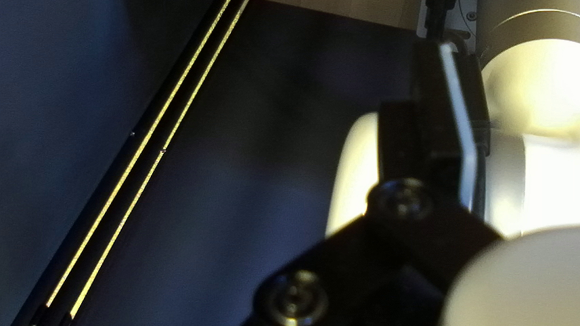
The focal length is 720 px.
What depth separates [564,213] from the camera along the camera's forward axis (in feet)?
1.095

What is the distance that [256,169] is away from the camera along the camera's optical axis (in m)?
0.837

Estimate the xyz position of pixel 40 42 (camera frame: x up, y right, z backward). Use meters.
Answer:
(0.093, -0.189, -0.563)

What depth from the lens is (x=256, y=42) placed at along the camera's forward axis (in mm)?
965

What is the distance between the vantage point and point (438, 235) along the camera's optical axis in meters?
0.097

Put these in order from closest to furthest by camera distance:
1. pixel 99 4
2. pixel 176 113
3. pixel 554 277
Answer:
1. pixel 554 277
2. pixel 99 4
3. pixel 176 113

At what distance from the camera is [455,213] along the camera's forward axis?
0.100 meters

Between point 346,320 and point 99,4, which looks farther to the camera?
point 99,4

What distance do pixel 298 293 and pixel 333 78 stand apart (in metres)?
0.861

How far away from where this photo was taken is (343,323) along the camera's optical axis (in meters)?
0.096

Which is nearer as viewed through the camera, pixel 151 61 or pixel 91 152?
pixel 91 152

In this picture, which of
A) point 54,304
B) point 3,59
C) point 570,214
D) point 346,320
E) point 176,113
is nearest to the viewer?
point 346,320

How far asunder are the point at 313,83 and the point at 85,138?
0.333 meters

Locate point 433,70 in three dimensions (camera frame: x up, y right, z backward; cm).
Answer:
(1.6, 2.5, -12.5)

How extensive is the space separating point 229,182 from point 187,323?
171 mm

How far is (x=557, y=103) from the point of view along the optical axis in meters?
0.386

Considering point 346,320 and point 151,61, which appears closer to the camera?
point 346,320

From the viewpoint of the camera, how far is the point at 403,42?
1009mm

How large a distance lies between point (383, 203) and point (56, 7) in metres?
0.523

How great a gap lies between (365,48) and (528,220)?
68.1 centimetres

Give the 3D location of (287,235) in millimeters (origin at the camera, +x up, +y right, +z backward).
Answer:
(-77, -1, -788)

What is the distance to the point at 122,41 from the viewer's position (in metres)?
0.716

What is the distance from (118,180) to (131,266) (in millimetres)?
103
